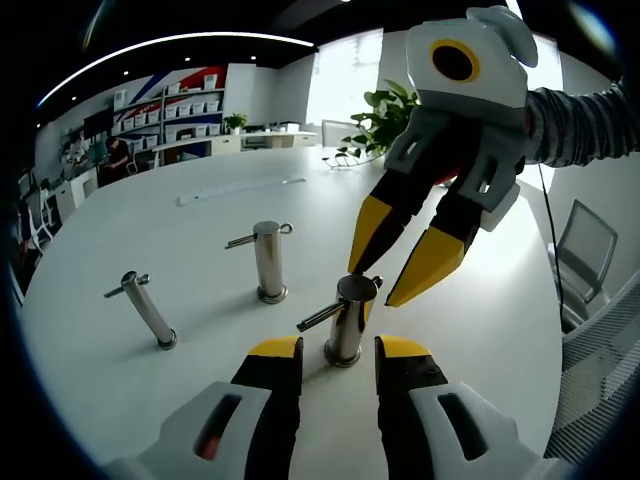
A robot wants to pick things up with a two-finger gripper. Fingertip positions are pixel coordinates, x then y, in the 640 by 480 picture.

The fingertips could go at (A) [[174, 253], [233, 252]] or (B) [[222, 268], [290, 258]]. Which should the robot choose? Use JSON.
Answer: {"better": "B", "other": "misses"}

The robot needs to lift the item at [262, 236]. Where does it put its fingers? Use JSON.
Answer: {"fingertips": [[242, 249], [288, 286]]}

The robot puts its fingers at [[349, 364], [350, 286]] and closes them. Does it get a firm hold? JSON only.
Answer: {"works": false, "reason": "blocked"}

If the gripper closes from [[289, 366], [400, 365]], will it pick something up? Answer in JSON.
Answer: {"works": false, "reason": "slips"}

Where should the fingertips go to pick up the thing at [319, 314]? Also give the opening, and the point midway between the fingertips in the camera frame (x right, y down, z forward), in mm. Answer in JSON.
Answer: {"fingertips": [[294, 319], [390, 322]], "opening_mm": 56, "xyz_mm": [6, 45, 116]}

